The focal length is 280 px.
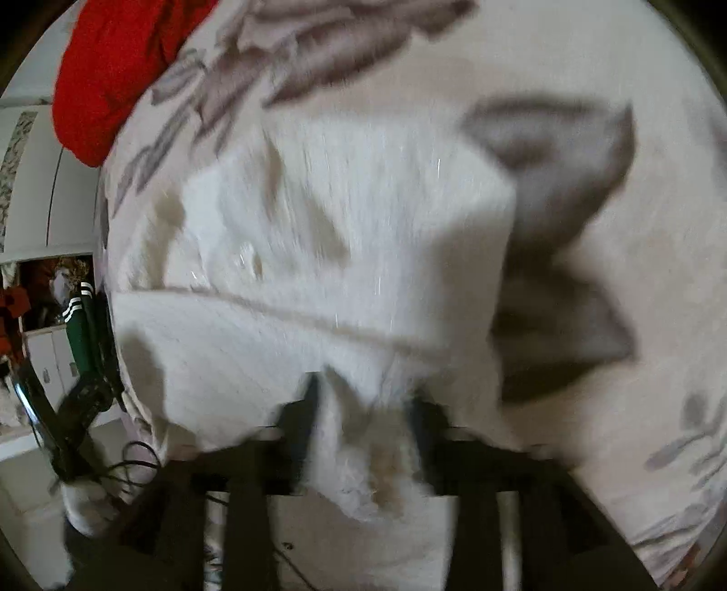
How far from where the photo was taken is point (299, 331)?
0.447ft

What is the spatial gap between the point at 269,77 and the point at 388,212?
0.138 m

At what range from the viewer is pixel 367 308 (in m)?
0.124

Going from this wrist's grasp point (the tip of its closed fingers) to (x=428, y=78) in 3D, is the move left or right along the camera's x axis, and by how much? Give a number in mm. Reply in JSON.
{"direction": "right", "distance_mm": 30}

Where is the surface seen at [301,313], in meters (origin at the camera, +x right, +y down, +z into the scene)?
(-0.029, 0.002, 0.136)

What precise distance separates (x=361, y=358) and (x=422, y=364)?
0.090ft

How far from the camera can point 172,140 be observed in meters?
0.186

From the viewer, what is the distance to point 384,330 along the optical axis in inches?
4.80

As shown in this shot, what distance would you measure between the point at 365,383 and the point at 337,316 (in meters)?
0.033

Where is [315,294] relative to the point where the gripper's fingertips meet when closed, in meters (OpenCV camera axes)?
(-0.023, -0.044, 0.004)

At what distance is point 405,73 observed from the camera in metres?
0.099

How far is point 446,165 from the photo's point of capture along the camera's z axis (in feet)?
0.337

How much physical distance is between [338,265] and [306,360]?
49mm

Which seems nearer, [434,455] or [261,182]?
[434,455]

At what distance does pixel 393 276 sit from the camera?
118 millimetres

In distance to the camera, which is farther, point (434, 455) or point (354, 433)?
point (354, 433)

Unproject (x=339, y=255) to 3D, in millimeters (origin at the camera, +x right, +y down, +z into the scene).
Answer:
(-10, -25, 127)

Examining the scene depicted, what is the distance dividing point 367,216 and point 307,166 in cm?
4.2

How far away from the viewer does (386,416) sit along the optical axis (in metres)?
0.125

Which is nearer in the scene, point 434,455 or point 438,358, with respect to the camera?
point 434,455

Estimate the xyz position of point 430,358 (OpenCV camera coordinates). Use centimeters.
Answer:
(2.9, 2.1, 11.7)

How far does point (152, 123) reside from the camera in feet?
0.680

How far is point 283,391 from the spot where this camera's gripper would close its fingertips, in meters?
0.048
